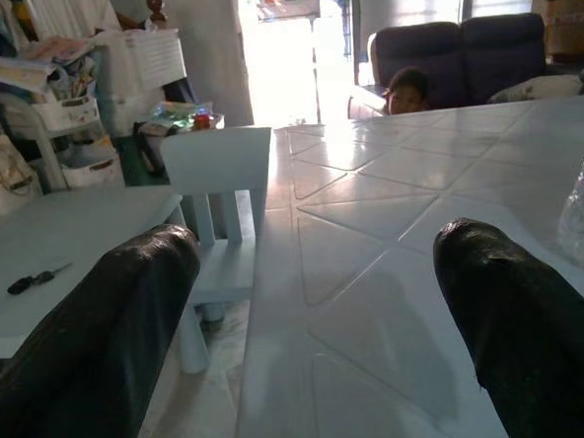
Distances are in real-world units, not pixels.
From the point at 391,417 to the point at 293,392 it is 41 millimeters.
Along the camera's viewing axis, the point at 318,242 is 293 millimeters out.
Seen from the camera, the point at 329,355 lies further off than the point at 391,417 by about 33 millimeters.
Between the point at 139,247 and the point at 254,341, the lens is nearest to the point at 139,247.
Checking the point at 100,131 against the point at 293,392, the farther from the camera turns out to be the point at 100,131.
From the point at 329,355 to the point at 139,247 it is 127 millimeters.
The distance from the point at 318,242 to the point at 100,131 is 1439 millimeters.
